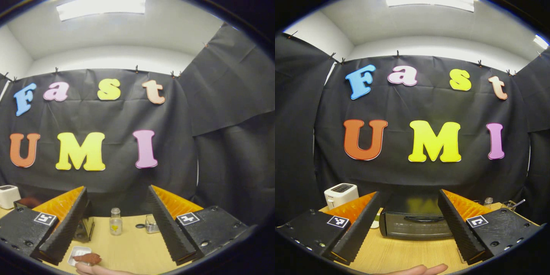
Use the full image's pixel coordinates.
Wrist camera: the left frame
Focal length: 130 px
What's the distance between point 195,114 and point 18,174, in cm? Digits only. 152.8
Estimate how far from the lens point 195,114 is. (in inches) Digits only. 36.4
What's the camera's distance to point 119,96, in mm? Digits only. 963
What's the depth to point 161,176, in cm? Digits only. 85.7
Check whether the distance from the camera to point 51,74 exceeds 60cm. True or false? True
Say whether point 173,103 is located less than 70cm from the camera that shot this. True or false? False
